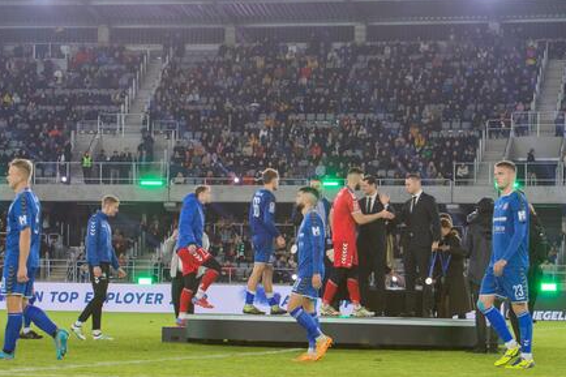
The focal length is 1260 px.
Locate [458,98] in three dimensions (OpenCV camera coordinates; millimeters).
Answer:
(6431, -3300, 46316)

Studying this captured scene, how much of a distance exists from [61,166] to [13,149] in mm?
2649

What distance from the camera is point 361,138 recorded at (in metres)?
44.1

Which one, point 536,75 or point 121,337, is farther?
point 536,75

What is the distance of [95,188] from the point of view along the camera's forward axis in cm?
4356

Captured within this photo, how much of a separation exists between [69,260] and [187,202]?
23960 millimetres

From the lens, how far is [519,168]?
41374 mm

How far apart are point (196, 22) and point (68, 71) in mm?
5986

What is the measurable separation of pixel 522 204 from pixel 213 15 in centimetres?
4097

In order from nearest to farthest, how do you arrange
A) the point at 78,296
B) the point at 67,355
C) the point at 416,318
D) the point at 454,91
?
the point at 67,355 → the point at 416,318 → the point at 78,296 → the point at 454,91

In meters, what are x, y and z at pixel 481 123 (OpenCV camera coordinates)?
(7.02, -2.30, 44.58)

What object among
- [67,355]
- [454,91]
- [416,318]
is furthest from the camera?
[454,91]

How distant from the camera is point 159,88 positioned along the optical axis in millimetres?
50107

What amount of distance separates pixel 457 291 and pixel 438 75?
30.2m

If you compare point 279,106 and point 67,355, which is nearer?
point 67,355

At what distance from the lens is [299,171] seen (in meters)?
43.2

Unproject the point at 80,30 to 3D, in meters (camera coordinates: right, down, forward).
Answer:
(-8.99, -7.00, 55.72)

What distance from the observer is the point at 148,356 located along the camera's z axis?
14693 mm

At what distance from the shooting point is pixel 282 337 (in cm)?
1702

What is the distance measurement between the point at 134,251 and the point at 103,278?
24728 millimetres

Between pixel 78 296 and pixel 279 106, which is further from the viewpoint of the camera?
pixel 279 106

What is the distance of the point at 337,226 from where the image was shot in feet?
55.0

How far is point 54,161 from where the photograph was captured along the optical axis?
45.2m
